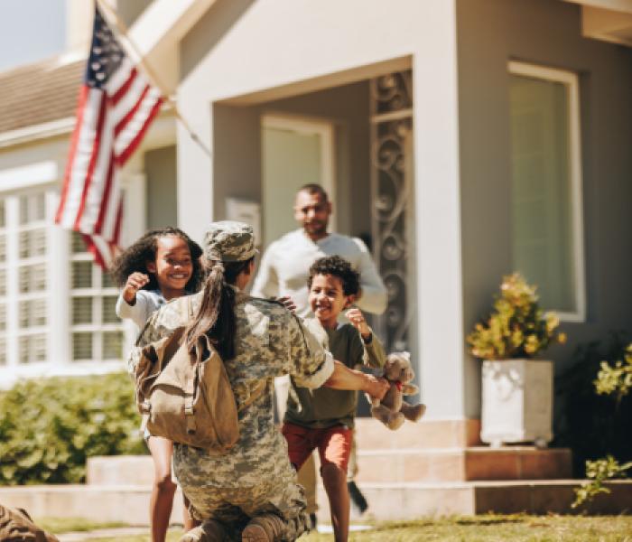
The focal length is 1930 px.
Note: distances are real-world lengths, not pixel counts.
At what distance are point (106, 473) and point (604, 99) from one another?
4.92m

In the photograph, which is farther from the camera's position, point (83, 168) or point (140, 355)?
point (83, 168)

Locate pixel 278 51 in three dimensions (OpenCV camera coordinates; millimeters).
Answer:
(-300, -1755, 15486)

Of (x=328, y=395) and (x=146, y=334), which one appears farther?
(x=328, y=395)

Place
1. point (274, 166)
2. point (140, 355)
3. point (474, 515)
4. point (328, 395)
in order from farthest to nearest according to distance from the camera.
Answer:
point (274, 166), point (474, 515), point (328, 395), point (140, 355)

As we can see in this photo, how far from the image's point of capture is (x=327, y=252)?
1237cm

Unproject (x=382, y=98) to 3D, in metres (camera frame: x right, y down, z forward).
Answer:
(0.59, -1.53, 17.20)

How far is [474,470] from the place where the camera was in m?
12.9

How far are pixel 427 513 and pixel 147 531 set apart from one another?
6.31ft

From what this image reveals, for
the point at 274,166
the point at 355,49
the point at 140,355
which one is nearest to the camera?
the point at 140,355

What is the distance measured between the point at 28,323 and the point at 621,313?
311 inches

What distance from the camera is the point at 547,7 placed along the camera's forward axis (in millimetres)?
14612

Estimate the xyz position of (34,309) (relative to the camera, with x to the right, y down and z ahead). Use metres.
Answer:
(-3.03, 0.41, 20.78)

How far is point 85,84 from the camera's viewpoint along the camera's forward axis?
16086mm

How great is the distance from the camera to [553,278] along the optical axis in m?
15.2

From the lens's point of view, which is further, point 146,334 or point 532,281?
point 532,281

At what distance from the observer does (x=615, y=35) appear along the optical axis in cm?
1528

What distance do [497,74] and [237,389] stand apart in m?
6.97

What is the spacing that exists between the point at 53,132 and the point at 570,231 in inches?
265

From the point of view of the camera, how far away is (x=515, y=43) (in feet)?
46.9

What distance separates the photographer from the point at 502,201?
1396 cm

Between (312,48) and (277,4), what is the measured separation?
0.68 meters

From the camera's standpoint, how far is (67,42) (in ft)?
98.8
